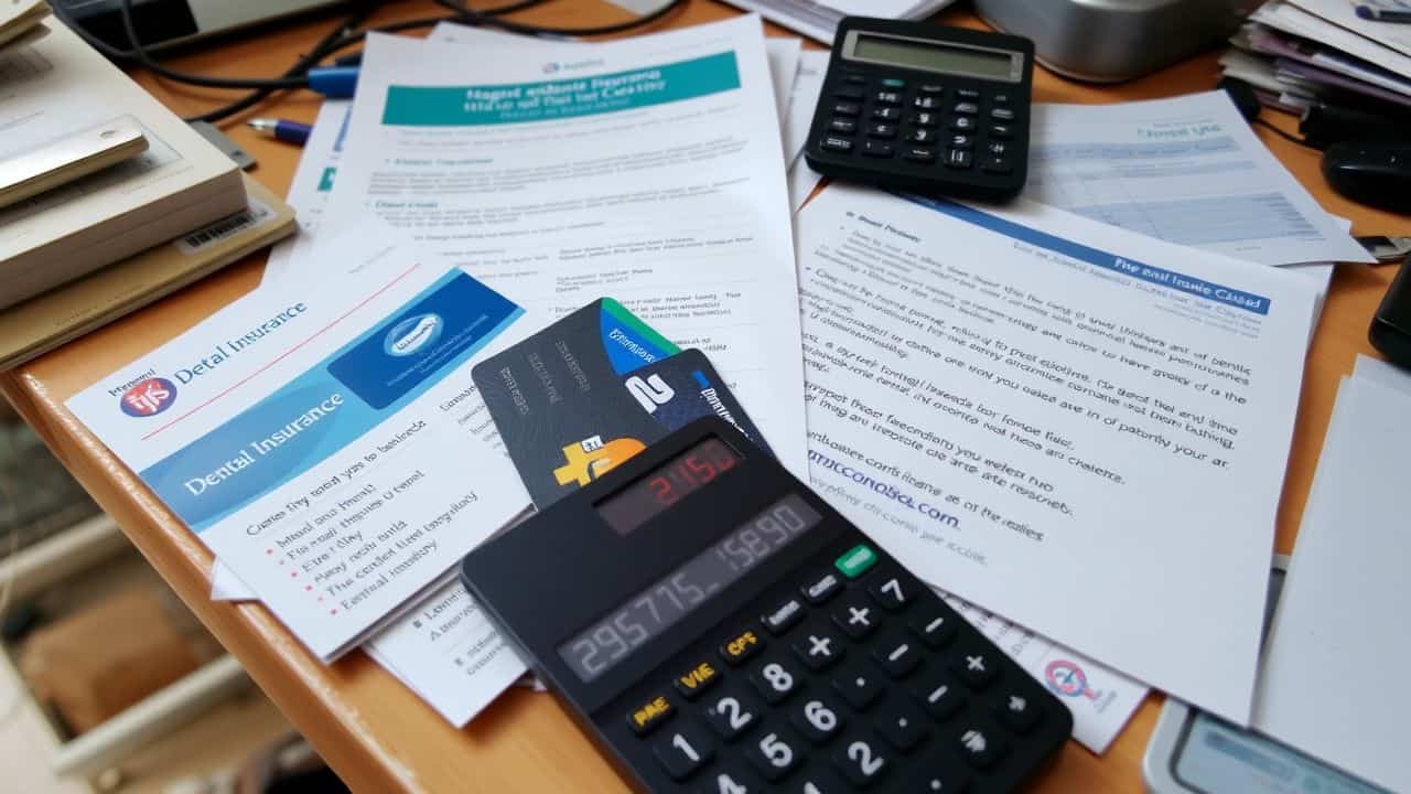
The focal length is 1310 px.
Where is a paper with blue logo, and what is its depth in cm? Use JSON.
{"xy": [1057, 422], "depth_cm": 39.8}
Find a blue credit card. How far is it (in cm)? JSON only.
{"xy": [595, 397], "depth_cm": 39.4}
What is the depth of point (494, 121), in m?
0.510
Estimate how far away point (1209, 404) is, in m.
0.403
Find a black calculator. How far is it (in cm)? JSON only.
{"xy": [754, 637], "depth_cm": 33.4}
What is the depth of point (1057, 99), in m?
0.532
